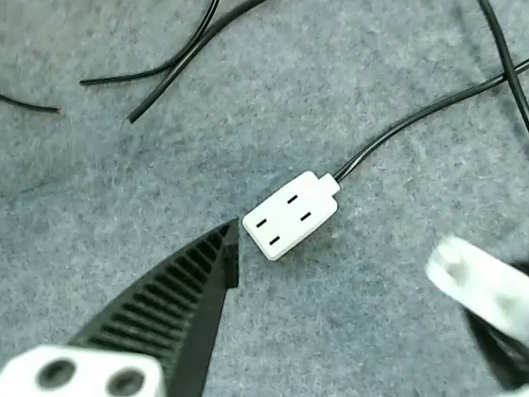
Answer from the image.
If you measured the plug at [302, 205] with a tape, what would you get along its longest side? ~0.056m.
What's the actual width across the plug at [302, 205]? ~0.029m.
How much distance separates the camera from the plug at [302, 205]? ~0.234m.
